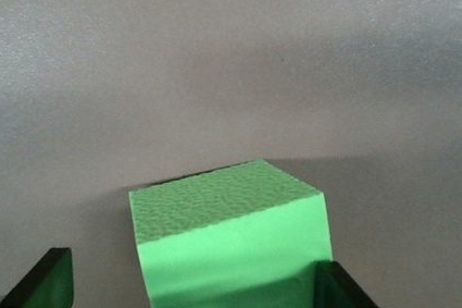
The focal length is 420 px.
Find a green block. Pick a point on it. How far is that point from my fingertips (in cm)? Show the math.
Where the fingertips would meet: pixel (196, 273), depth ≈ 16.4 cm
Green block: pixel (233, 239), depth ≈ 13.1 cm
Forward = object depth - fingertip depth = 13.1 - 16.4 = -3.3 cm
Right of the fingertips ≈ 1.3 cm
Down from the fingertips ≈ -2.3 cm
Distance = sqrt(forward^2 + right^2 + down^2) = sqrt((-3.3)^2 + 1.3^2 + (-2.3)^2) = 4.2 cm
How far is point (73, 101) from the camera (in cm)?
18.3
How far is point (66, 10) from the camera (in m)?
0.179
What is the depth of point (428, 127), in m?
0.191
